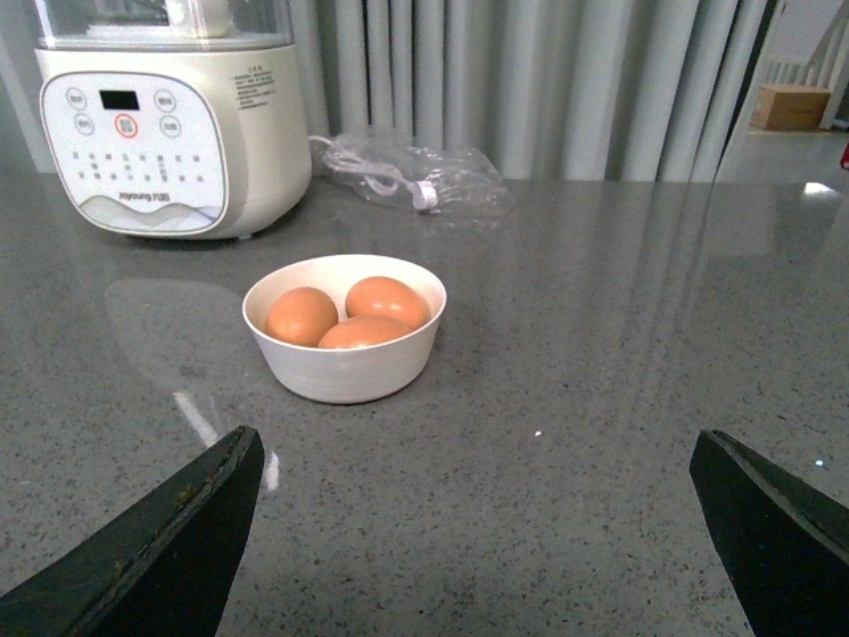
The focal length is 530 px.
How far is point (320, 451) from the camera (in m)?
0.269
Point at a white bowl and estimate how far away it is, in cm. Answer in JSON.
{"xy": [361, 374], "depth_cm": 27.9}
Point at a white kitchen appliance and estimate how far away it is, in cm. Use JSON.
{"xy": [175, 126], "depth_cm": 41.6}
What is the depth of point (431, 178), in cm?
57.4
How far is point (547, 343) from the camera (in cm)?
35.9
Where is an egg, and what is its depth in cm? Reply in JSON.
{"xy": [376, 295], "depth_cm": 32.9}
